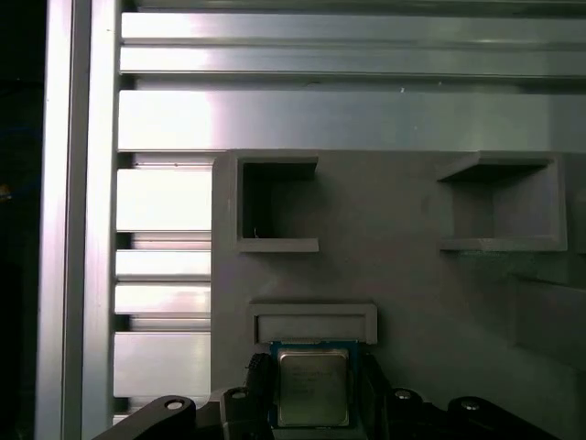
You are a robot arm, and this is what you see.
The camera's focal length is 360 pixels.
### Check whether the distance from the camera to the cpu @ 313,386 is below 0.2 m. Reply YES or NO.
YES

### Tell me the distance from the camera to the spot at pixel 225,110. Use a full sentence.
In camera coordinates, the spot at pixel 225,110 has a depth of 0.181 m.

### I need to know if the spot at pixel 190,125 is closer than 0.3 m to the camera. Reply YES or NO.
YES

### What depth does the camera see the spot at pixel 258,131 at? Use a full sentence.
From the lens, the spot at pixel 258,131 is about 0.181 m away.

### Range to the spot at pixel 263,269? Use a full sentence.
The spot at pixel 263,269 lies at roughly 0.171 m from the camera.

